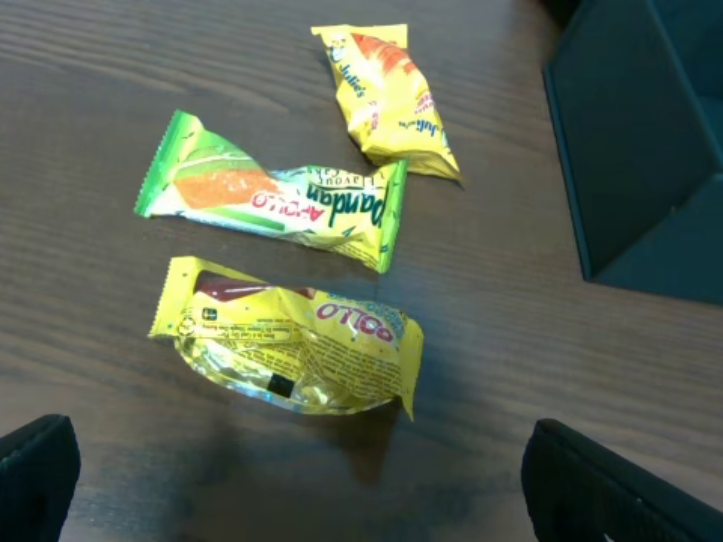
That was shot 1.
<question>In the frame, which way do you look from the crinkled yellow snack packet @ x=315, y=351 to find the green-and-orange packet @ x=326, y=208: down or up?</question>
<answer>up</answer>
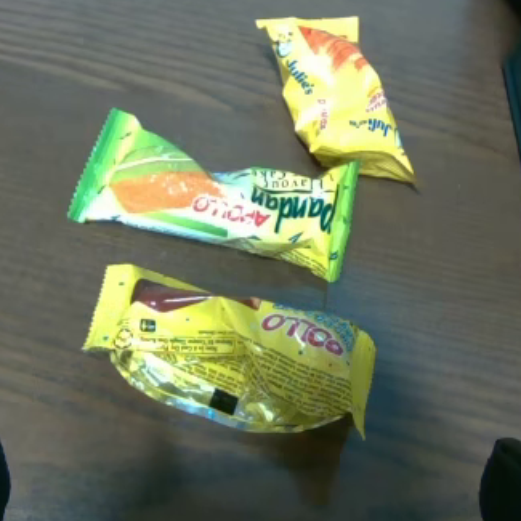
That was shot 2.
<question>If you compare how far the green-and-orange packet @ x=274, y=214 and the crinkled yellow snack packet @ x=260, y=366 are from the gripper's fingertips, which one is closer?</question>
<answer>the crinkled yellow snack packet</answer>
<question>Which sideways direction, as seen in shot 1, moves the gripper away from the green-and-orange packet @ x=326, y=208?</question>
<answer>left</answer>
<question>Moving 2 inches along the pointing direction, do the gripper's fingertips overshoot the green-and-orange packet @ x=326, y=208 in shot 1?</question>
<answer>no</answer>
